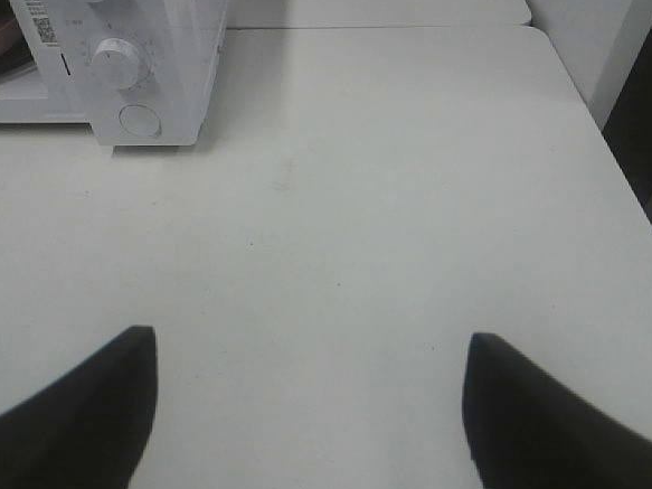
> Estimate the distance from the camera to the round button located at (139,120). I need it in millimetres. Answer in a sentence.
Looking through the camera, the round button located at (139,120) is about 486 mm away.
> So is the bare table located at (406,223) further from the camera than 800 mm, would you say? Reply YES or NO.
NO
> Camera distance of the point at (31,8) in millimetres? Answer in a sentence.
Looking through the camera, the point at (31,8) is about 407 mm away.
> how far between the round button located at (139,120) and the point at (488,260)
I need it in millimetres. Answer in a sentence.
A straight line from the round button located at (139,120) to the point at (488,260) would be 317 mm long.
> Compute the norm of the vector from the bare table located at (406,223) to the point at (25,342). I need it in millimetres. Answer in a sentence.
A straight line from the bare table located at (406,223) to the point at (25,342) would be 296 mm long.
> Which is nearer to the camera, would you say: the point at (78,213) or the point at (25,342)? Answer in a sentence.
Of the point at (78,213) and the point at (25,342), nearest the camera position is the point at (25,342).
